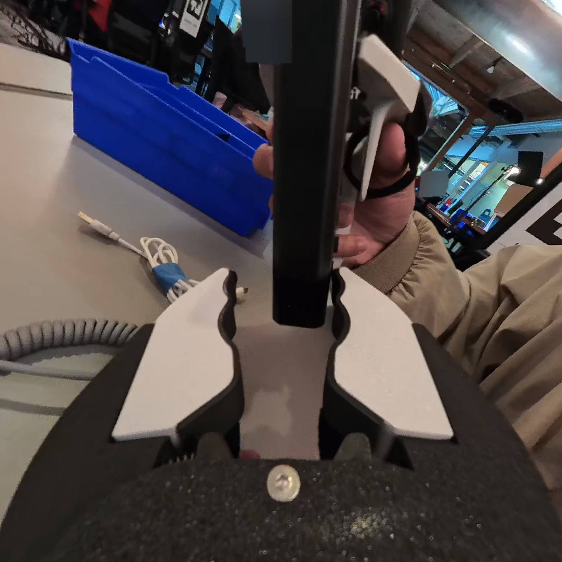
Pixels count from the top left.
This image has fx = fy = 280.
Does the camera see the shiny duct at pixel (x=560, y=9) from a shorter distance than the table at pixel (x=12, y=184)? no
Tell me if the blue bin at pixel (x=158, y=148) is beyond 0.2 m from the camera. yes
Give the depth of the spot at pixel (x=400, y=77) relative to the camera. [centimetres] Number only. 11.7
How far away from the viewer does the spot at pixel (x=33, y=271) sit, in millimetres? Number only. 200
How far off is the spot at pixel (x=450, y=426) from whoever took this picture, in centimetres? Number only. 5.9
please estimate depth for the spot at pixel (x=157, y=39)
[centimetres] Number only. 254.4
